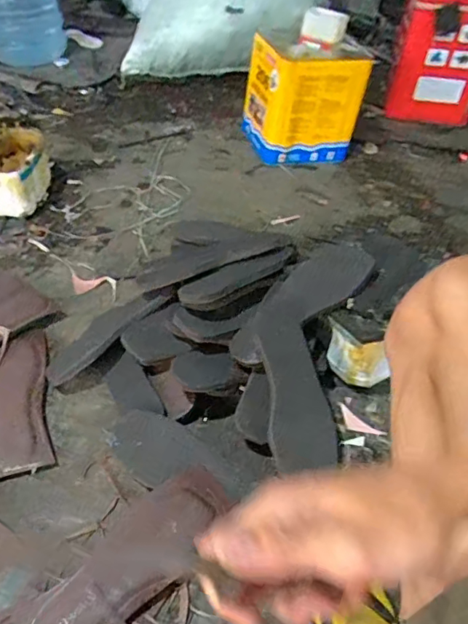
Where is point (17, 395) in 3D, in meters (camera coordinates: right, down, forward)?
(-0.342, 0.132, 0.782)

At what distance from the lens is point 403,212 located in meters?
1.317

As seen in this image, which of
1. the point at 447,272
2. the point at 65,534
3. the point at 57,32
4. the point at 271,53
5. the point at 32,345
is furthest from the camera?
the point at 57,32

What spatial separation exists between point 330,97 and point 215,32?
52.7 centimetres

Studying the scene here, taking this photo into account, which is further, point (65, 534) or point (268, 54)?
point (268, 54)

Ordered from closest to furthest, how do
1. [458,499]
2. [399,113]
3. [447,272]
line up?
[458,499] → [447,272] → [399,113]

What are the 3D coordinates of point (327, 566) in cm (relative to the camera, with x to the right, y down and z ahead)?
(4.4, 12.1, 24.1)

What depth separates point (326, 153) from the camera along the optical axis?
142.6cm

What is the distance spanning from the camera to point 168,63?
177.0 centimetres

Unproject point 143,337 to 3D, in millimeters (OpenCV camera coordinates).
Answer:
(-141, 41, 796)

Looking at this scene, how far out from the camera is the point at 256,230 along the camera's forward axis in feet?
3.850

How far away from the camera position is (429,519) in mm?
260

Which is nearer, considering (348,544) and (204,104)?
(348,544)

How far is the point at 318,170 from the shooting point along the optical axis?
1406 mm

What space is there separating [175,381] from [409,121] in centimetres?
117.2

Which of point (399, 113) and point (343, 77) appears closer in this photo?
point (343, 77)

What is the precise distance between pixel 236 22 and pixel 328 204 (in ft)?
2.175

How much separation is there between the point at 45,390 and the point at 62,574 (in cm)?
29.4

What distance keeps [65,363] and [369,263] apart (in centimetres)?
51.6

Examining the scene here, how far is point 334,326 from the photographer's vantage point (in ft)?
2.633

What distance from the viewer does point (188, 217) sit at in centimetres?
118.7

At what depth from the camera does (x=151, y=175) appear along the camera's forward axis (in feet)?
4.288

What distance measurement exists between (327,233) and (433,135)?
576mm
